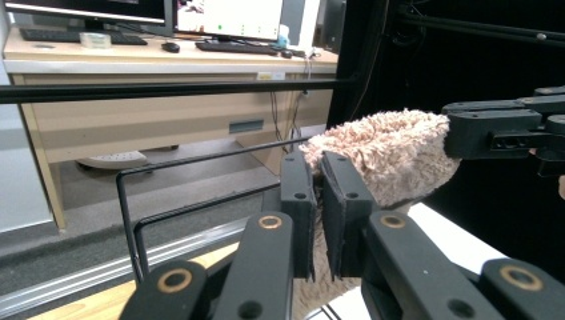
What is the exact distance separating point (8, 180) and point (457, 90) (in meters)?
1.81

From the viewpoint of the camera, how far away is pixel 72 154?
115.9 cm

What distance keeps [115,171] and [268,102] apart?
98.3cm

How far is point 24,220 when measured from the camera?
3.727 feet

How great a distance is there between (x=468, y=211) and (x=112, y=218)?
1621mm

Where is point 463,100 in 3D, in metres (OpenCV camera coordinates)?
(0.775, -0.256, 1.236)

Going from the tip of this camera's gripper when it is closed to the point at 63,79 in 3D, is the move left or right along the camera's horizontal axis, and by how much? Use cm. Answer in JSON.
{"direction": "left", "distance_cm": 77.7}

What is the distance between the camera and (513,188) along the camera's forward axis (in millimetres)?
1105

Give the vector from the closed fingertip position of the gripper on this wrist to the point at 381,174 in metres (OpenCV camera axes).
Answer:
(0.042, 0.000, 0.037)

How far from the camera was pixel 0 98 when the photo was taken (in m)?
0.70

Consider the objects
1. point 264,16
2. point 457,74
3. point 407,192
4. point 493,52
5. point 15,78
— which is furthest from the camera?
point 264,16

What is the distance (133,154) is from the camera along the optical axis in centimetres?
167.3

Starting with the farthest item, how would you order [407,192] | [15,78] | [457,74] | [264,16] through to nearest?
[264,16]
[457,74]
[15,78]
[407,192]

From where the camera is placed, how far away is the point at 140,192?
154.3 cm

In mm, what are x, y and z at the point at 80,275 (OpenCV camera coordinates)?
(-761, 433, 1078)

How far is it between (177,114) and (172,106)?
4.7 centimetres

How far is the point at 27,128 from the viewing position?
3.357 feet

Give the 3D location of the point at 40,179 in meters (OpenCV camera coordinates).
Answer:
(-0.939, 0.074, 1.112)

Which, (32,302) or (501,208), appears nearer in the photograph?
(32,302)

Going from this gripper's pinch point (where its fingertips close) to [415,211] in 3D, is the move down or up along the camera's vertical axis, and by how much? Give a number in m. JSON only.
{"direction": "down", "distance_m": 0.109}

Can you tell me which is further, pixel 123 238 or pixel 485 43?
pixel 123 238

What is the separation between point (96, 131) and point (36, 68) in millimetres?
301

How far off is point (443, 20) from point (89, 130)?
1524 mm

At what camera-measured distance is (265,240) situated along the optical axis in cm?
6.4

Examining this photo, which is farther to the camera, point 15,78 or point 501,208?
point 501,208

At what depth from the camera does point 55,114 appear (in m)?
1.07

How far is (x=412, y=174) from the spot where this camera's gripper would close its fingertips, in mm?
75
